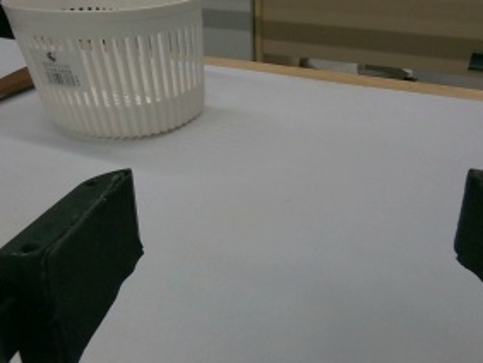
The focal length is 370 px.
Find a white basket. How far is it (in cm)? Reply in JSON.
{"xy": [110, 38], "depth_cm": 25.5}
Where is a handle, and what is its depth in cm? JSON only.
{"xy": [14, 83], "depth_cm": 38.4}
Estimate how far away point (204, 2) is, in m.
1.484
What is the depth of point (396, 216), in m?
0.221
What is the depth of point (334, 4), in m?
1.332
